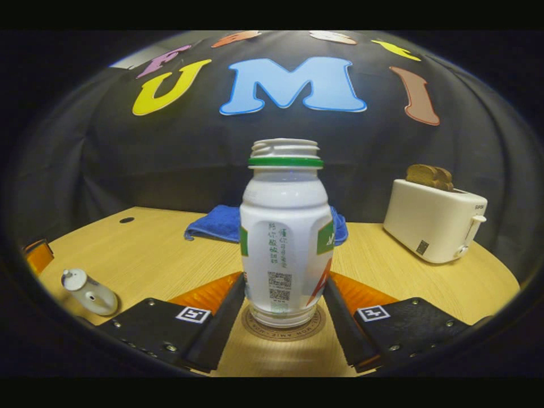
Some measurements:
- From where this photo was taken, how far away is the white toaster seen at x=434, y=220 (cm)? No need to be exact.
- 22 centimeters or so.
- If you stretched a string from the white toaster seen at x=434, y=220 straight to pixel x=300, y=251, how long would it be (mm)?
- approx 280 millimeters
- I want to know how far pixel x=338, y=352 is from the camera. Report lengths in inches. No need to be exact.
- Pixel x=338, y=352 sits about 4 inches away.
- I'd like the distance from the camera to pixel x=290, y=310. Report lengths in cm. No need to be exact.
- Somewhere near 11 centimeters.
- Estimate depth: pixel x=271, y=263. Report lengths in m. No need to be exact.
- 0.10 meters or so.
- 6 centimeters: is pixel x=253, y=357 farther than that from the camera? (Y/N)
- Y
